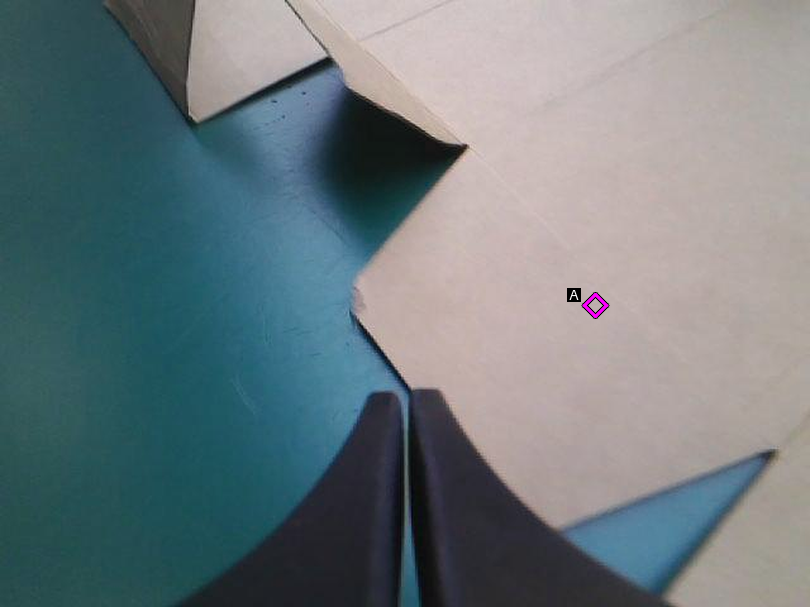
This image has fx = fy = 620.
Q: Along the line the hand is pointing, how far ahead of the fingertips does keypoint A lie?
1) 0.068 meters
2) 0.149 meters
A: 2
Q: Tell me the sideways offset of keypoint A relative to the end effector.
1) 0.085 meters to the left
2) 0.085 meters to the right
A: 2
